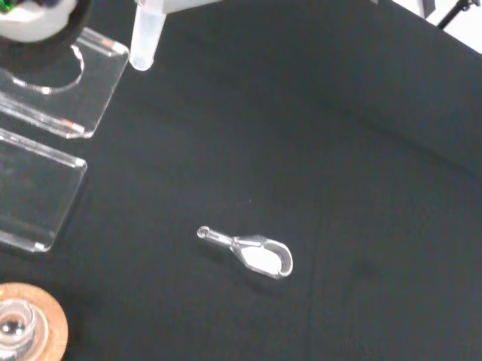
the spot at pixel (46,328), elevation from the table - 4 cm
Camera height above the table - 41 cm
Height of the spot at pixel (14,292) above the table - 3 cm
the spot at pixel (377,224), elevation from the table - 0 cm
